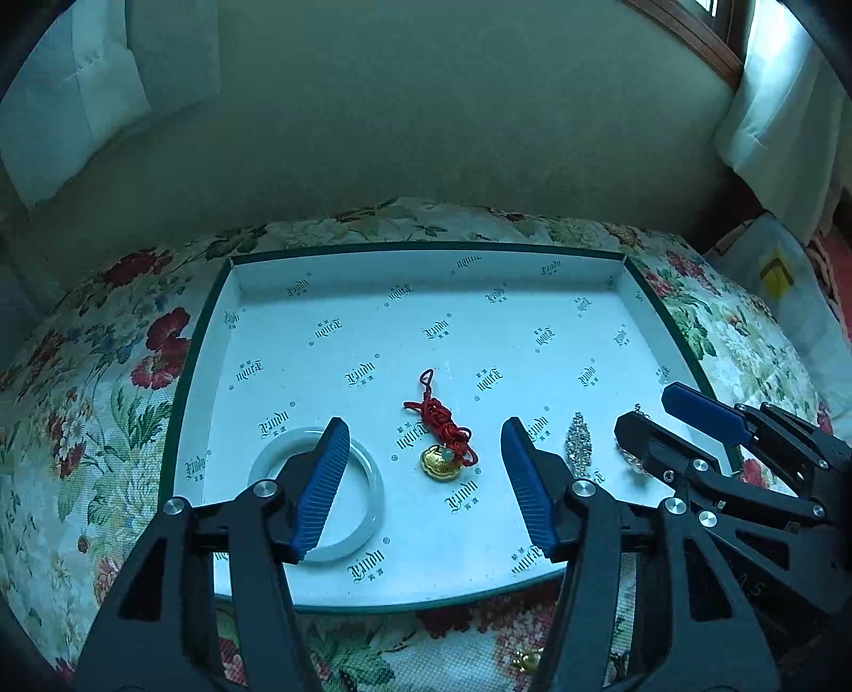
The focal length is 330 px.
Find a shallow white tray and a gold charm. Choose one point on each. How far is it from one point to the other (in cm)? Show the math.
Shallow white tray: at (537, 335), depth ≈ 22.4 cm
Gold charm: at (439, 464), depth ≈ 15.7 cm
Gap across the image ≈ 9.8 cm
Depth gap = 22.4 - 15.7 = 6.7 cm
Straight-line distance = √(gap across the image² + depth gap²) = √(9.8² + 6.7²) = 11.9 cm
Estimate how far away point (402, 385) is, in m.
0.190
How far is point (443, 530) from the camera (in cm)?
14.1
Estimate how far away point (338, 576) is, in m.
0.121
